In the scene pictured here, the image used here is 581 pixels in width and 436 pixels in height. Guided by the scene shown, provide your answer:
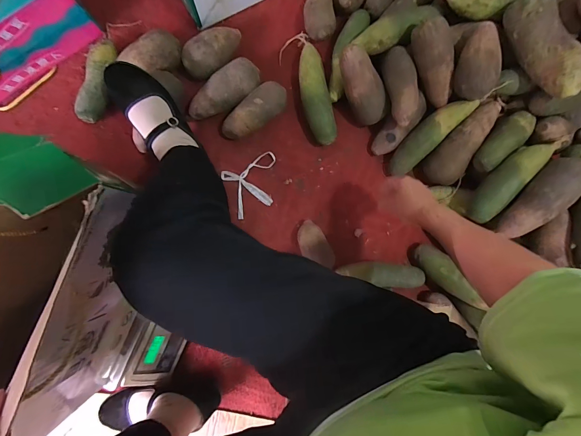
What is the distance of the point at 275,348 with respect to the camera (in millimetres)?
349

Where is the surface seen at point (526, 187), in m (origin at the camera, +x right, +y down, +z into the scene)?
(0.435, -0.057, 0.560)

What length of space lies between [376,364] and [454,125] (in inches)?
19.15

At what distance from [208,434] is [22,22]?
87.0 cm

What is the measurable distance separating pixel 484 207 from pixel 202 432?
72.3cm

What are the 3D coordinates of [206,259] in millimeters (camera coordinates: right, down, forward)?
(-84, 42, 306)

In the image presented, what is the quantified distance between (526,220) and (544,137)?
0.559ft

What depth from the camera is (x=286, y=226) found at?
2.219 feet

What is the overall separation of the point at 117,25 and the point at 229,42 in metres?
0.259

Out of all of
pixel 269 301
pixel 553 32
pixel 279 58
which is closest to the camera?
pixel 269 301

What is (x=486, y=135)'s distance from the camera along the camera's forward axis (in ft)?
1.980

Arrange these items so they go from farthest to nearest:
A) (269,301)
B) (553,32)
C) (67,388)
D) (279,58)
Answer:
(279,58) → (553,32) → (67,388) → (269,301)

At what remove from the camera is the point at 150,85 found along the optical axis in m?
0.559

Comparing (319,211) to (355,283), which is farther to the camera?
(319,211)

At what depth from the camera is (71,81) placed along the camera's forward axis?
2.136 feet

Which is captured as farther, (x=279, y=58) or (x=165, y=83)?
(x=279, y=58)

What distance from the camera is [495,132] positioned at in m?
0.606

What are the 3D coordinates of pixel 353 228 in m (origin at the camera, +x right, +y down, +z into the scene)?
(0.141, 0.024, 0.683)

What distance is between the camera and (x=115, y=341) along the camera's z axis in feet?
1.665

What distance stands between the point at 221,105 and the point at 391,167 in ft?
1.260

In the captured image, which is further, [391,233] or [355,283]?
[391,233]

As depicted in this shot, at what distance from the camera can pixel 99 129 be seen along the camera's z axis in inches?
25.72

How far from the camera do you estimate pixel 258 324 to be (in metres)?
0.343
